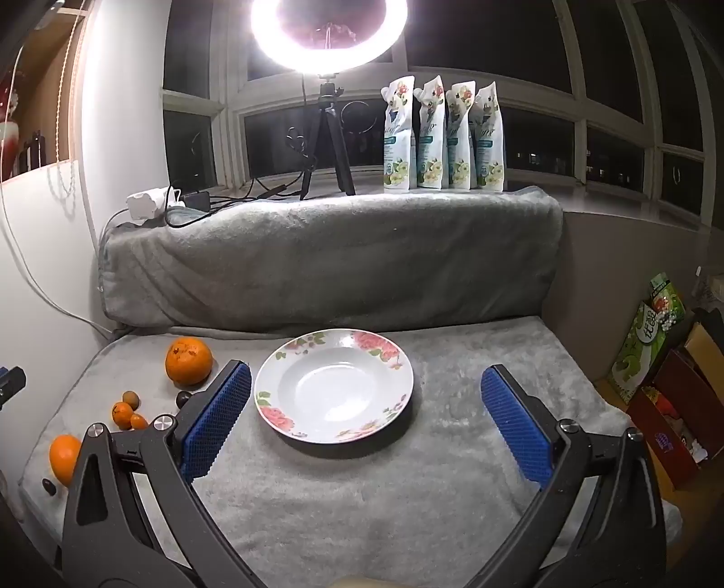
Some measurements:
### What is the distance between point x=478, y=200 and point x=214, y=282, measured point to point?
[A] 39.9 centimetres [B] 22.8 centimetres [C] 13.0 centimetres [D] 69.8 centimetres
A

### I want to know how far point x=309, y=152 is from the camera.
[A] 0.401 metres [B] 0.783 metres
A

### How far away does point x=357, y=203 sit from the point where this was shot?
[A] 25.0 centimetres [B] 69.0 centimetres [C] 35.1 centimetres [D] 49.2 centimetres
C

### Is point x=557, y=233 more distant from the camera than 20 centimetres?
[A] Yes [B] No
A

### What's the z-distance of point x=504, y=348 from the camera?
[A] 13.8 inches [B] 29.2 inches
A

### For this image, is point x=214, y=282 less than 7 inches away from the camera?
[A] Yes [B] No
B

